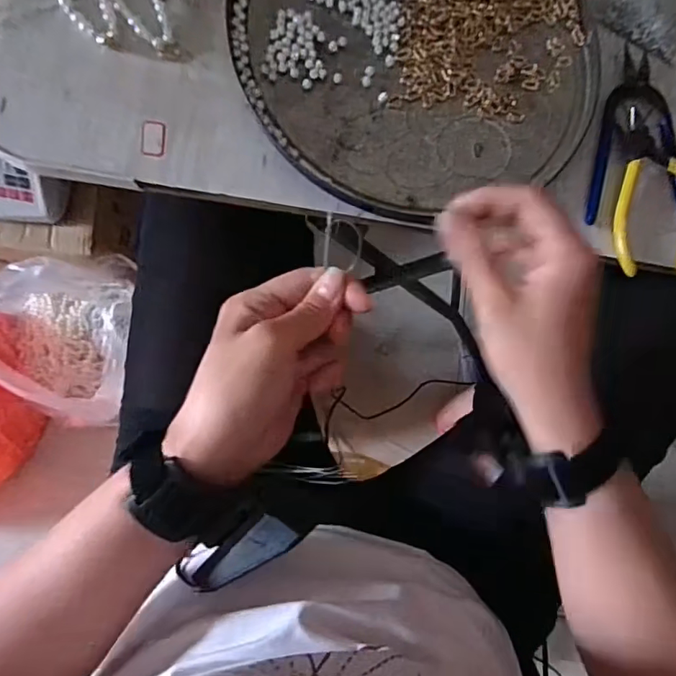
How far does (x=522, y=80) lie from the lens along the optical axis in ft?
1.286

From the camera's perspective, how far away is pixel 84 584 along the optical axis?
0.253 metres

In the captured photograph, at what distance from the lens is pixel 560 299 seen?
9.68 inches

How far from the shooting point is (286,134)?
369mm

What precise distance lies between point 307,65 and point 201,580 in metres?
0.341

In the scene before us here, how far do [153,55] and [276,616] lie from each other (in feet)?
1.195

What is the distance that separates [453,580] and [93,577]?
223 millimetres

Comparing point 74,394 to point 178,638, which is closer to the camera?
point 178,638

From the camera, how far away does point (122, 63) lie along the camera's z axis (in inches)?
14.80

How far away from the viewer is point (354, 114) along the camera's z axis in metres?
0.377

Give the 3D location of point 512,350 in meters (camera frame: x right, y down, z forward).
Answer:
(0.090, 0.007, 0.251)

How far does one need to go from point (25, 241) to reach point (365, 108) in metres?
0.563

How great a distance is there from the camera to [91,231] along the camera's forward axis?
2.389ft

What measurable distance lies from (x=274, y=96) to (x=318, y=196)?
0.075 m

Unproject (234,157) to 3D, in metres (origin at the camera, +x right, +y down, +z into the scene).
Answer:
(-0.066, -0.119, 0.366)

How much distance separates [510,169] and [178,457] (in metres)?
0.301

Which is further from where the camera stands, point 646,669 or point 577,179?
point 577,179

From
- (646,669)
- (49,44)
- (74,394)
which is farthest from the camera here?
(74,394)

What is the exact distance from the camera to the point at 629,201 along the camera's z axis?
0.371 metres

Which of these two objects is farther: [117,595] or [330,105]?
[330,105]

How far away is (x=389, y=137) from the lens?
0.375 m

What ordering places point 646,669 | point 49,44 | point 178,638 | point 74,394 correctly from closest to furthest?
point 646,669, point 178,638, point 49,44, point 74,394

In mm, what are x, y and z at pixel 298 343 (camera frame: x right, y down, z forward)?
(-19, 4, 267)
